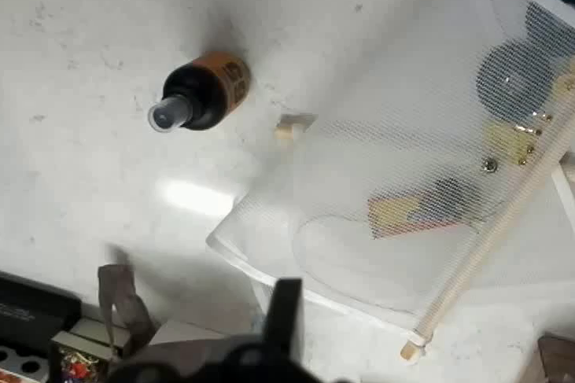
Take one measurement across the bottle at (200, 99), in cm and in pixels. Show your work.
Real size: about 4.7 cm
Opposite edges: (184, 65), (213, 125)
Apparent size = sqrt((213 - 184)^2 + (125 - 65)^2) = 67 px
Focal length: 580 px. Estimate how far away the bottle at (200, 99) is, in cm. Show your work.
Distance = focal length * real size / apparent size = 580 * 4.7 / 67 = 40.7 cm
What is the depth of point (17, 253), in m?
0.605
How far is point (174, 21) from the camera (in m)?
0.471
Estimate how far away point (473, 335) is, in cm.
57.7
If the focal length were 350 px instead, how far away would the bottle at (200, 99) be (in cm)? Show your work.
Distance = focal length * real size / apparent size = 350 * 4.7 / 67 = 24.6 cm
